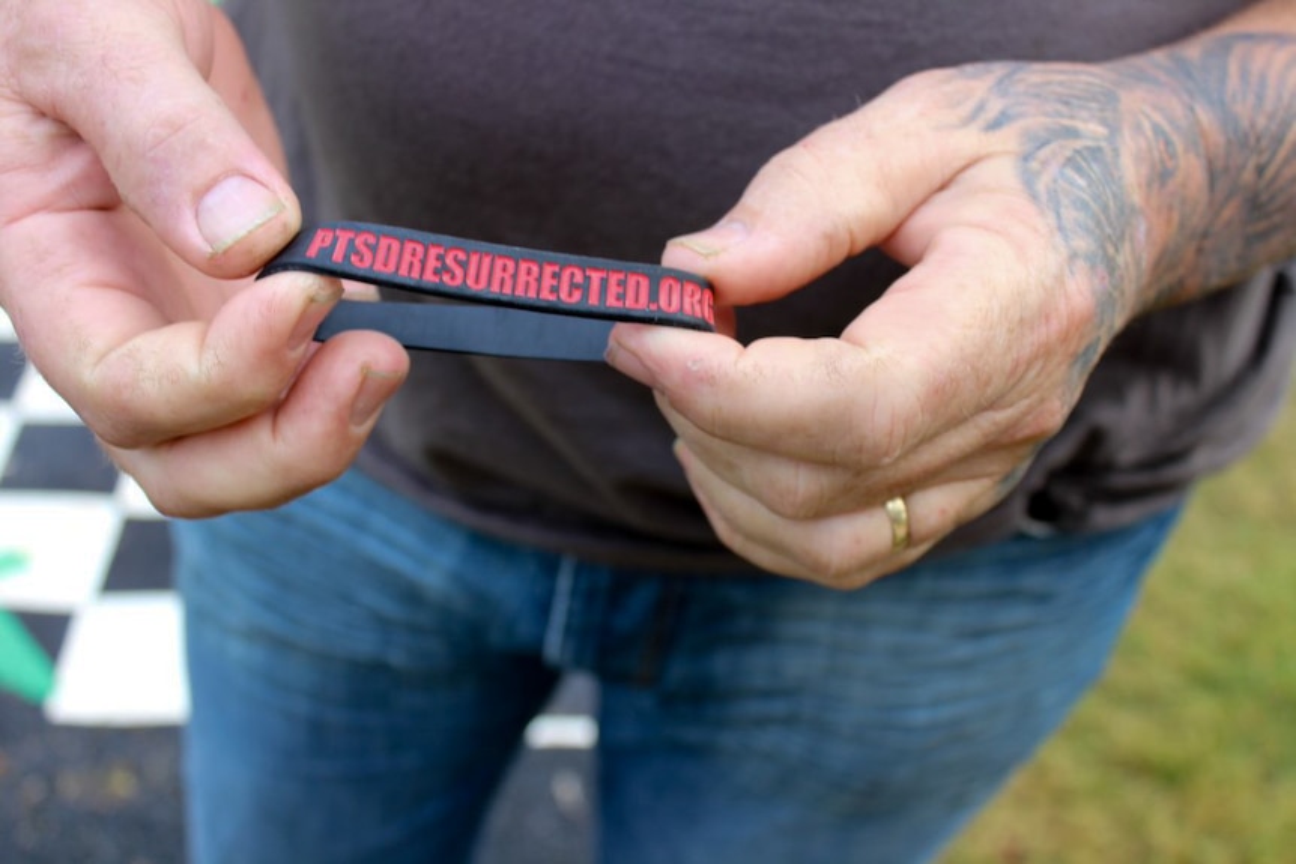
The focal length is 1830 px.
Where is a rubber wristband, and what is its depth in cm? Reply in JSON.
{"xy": [490, 290], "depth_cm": 38.6}
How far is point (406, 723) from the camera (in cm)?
54.1
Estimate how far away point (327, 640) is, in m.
0.527
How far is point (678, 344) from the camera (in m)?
0.374
